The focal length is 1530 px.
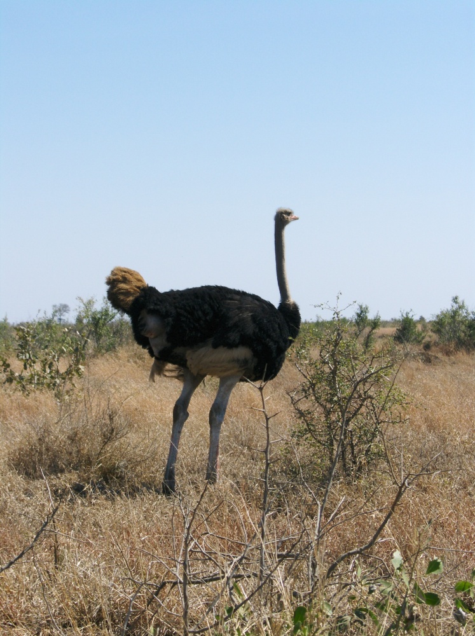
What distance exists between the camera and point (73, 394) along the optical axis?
1409 centimetres

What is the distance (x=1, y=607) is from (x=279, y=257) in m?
7.92

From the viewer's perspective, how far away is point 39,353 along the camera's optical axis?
57.2 ft

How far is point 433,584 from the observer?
5.43 meters

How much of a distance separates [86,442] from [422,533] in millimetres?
4301

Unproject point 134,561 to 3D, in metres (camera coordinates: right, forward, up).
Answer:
(-0.43, 6.34, -1.01)

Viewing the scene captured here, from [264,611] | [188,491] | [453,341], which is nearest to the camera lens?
[264,611]

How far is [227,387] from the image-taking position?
10.9 metres

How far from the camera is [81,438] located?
428 inches

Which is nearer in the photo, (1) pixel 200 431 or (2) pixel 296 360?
(2) pixel 296 360

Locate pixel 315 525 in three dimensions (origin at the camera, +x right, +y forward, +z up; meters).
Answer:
(0.30, 5.83, -0.79)

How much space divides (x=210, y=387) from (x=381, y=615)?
12974 millimetres

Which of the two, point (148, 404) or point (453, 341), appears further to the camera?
point (453, 341)

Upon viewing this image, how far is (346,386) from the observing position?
10164mm

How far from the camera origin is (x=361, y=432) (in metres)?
10.2

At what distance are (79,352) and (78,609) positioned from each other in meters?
9.44

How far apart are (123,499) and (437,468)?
2.40 meters

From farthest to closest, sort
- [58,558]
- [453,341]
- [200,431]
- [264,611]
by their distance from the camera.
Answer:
[453,341] > [200,431] > [58,558] > [264,611]

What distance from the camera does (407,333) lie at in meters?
34.8

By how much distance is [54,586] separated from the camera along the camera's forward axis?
5.70 metres

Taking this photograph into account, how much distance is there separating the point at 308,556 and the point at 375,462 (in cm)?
503

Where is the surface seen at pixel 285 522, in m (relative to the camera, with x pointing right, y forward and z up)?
(0.24, 7.74, -1.03)

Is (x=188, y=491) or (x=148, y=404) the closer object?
(x=188, y=491)
